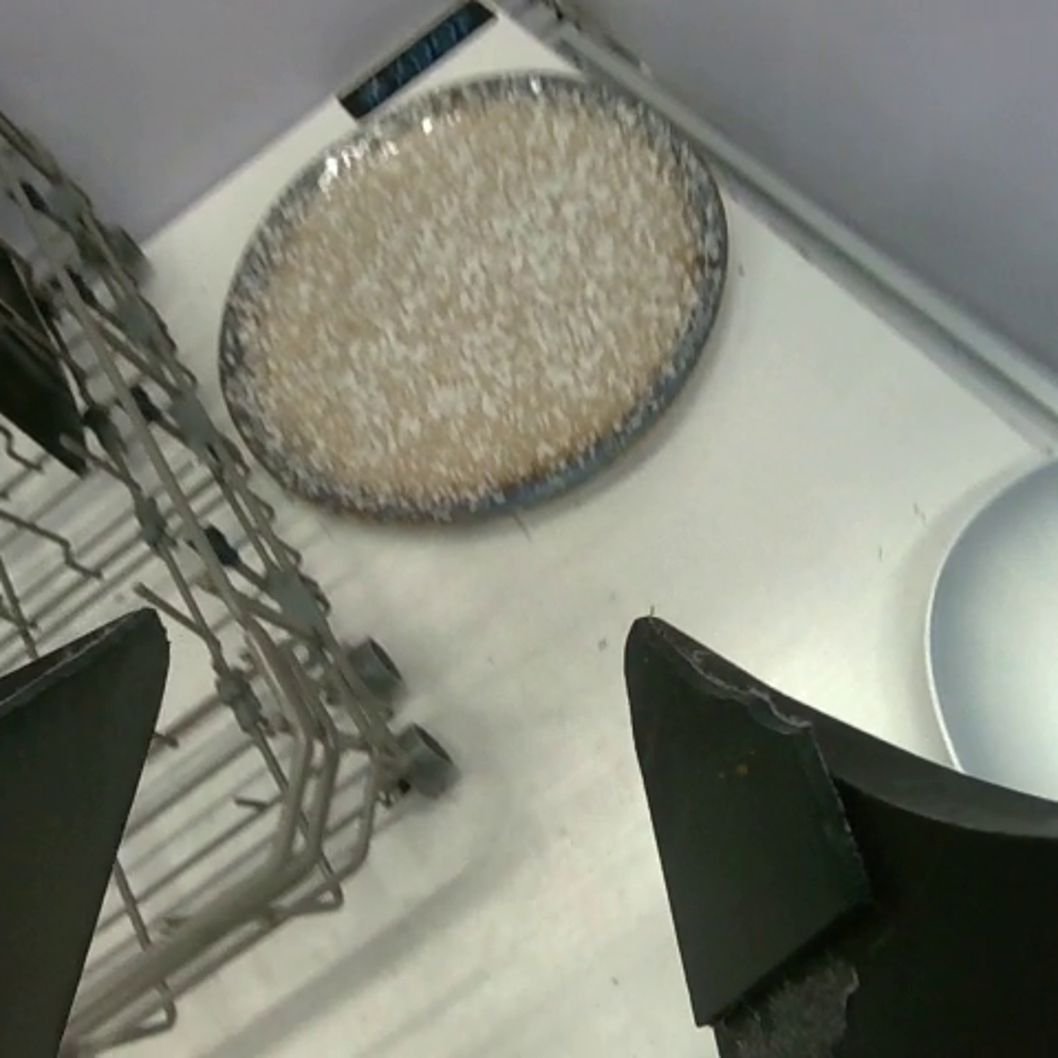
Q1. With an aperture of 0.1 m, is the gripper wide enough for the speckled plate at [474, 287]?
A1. Nope.

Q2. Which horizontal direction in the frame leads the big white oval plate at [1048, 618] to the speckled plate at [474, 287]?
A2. left

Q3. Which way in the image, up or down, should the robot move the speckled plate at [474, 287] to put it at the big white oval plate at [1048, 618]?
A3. down

